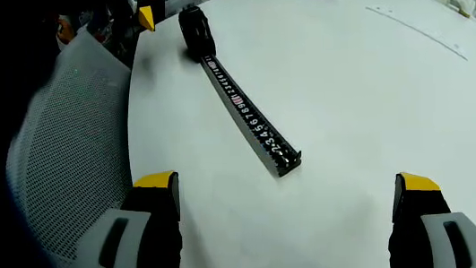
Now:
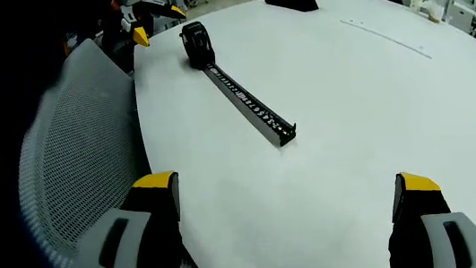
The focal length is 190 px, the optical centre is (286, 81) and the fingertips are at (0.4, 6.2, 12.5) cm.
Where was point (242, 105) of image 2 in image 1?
[234, 107]
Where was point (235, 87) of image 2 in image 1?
[230, 85]
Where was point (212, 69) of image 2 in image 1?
[210, 62]
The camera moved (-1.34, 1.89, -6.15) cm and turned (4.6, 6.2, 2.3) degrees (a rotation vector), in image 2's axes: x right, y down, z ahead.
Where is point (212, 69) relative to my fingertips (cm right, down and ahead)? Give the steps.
Same point in image 1: (210, 62)
Lens distortion: small
Corrected for the turn = (210, 62) rotated by (-4.6, -6.2, -2.3) degrees = (185, 80)
Parallax in x = 185 - 212 = -27 px
Pixels from centre = 185 - 286 = -101 px
Depth = (focal length * move right - pixels from centre * move ahead) / parallax = (190 * (-1.34) - (-101) * (-6.15)) / (-27) = (-254.6 - 621.15) / (-27) = -875.75 / (-27) = 32.4 cm
Right of the camera ~ -13.2 cm
Down from the camera ~ -2.2 cm
From the fingertips = (right, down, depth) - fingertips = (-13.2, -2.2, 32.4) - (0.4, 6.2, 12.5) = (-13.6, -8.4, 19.9) cm
If I closed now, would that point be between the fingertips? no
